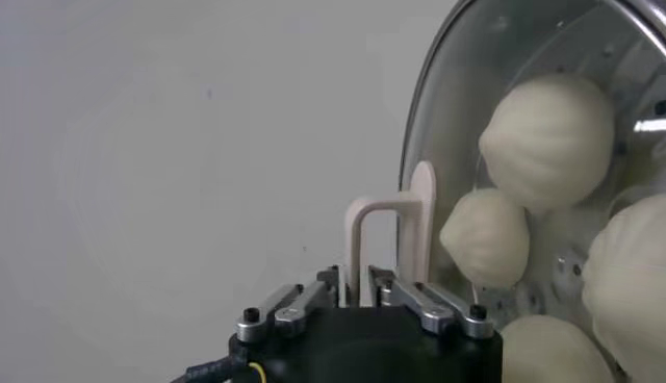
Find the distance between pixel column 435, row 333 and pixel column 139, row 185. Use millimeters. Roughly is fine. Number only.
Answer: 490
Tell me how far into the scene pixel column 139, row 185 sits, measured from the camera. Use millimeters. Roughly is fine. Number only.
Answer: 501
the depth at pixel column 94, row 95 in millimeters? Roughly is fine. Number only.
Answer: 484
How long would a straight line from pixel column 94, row 95 to pixel column 31, row 25 be in millimeters? Roughly is fine. Number only.
Answer: 119
In terms of distance from the camera, does pixel column 435, row 333 exceed pixel column 42, row 164? (Y/N)
Answer: N.
Tell me the distance between pixel column 42, row 164 and pixel column 160, row 24. Use millimeters. Roughly is fine. Number only.
Answer: 269
